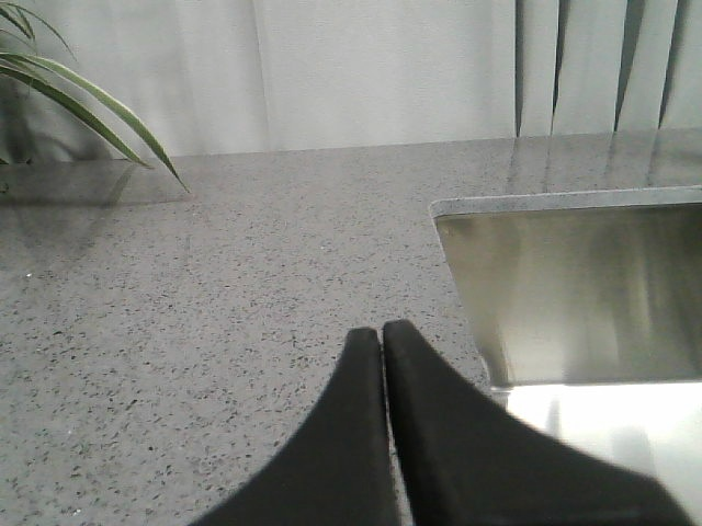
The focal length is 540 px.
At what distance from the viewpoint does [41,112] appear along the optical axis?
0.597m

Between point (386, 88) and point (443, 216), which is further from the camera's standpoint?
point (386, 88)

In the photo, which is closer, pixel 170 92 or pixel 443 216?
pixel 443 216

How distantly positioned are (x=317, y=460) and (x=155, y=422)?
0.650 ft

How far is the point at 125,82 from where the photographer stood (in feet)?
1.938

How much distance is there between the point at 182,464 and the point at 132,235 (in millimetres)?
248

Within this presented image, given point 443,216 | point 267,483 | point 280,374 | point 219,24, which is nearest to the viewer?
point 267,483

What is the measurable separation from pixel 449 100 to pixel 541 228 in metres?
0.193

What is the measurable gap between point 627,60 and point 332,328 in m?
0.502

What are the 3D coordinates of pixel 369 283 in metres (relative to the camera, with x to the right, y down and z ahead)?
(0.019, 0.029, 0.338)

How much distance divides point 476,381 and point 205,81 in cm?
45.4

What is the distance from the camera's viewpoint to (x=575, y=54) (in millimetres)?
587

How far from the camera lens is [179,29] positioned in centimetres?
56.0

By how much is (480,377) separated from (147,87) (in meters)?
0.490

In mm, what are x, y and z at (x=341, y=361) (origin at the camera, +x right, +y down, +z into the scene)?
(1, 23, 98)

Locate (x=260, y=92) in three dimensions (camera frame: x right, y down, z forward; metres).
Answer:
(-0.084, -0.157, 0.585)

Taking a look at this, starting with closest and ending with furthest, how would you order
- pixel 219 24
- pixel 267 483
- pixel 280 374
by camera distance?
pixel 267 483 → pixel 280 374 → pixel 219 24

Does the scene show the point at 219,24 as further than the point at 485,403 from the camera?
Yes

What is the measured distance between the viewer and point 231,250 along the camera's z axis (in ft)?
1.281

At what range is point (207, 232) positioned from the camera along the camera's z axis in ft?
1.383

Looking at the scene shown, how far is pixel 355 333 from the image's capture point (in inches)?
4.29

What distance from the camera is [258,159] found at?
0.585 m

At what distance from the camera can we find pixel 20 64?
0.408 m
